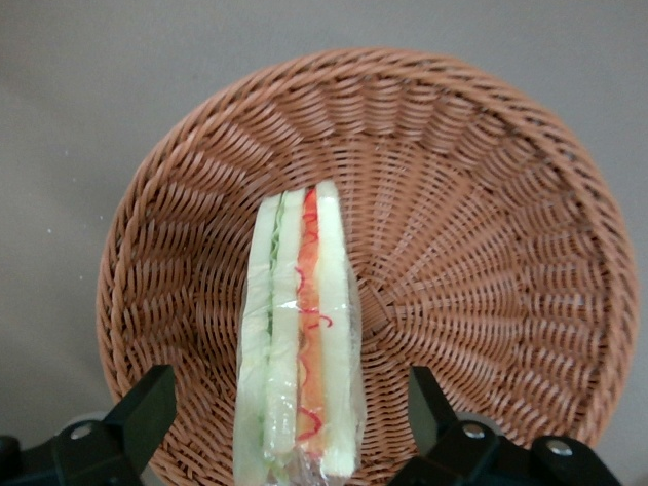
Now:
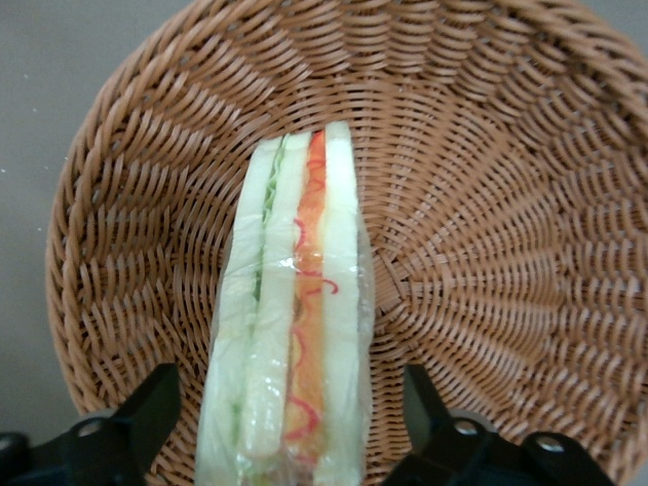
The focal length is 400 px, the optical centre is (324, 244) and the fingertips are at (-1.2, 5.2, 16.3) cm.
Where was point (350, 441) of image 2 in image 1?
[347, 439]
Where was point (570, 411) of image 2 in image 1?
[536, 407]
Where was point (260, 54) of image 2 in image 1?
[261, 131]
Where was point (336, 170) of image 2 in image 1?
[326, 224]
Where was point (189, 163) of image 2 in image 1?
[205, 218]
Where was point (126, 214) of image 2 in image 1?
[157, 264]
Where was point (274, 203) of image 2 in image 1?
[278, 254]
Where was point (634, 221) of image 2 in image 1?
[572, 248]
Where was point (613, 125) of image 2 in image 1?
[546, 175]
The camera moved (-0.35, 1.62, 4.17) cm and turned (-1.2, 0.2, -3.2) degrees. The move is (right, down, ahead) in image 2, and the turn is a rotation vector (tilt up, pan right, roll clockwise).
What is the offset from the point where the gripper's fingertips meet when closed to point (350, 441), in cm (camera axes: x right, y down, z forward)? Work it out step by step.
Match in image 1: (347, 439)
Lens distortion: small
Corrected for the turn = (347, 439) rotated by (1.2, -0.2, 3.2) degrees = (335, 430)
Parallax in x = 335 - 350 = -15 px
Pixels from centre = 335 - 324 = 11 px
Depth = (focal length · move right - pixels from centre · move ahead) / parallax = (400 · (-0.35) - 11 · 4.17) / (-15) = (-140 - 45.87) / (-15) = -185.87 / (-15) = 12.4 cm
Right of the camera = (x - centre x) · depth / focal length = (350 - 324) · 12.4 / 400 = 0.8 cm
Down from the camera = (y - centre y) · depth / focal length = (441 - 244) · 12.4 / 400 = 6.1 cm
From the fingertips = (right, down, depth) - fingertips = (0.8, 6.1, 12.4) - (-1.2, 5.2, 16.3) = (2.0, 0.9, -3.9) cm
Between the fingers? maybe
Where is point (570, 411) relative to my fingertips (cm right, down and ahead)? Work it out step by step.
Match in image 1: (536, 407)
Lens distortion: small
Corrected for the turn = (536, 407) rotated by (1.2, -0.2, 3.2) degrees = (523, 408)
Parallax in x = 523 - 570 = -47 px
Pixels from centre = 523 - 324 = 199 px
Depth = (focal length · move right - pixels from centre · move ahead) / parallax = (400 · (-0.35) - 199 · 4.17) / (-47) = (-140 - 829.83) / (-47) = -969.83 / (-47) = 20.6 cm
Right of the camera ≈ 12.8 cm
Down from the camera ≈ 8.7 cm
From the fingertips = (right, down, depth) - fingertips = (12.8, 8.7, 20.6) - (-1.2, 5.2, 16.3) = (14.0, 3.5, 4.3) cm
Between the fingers? no
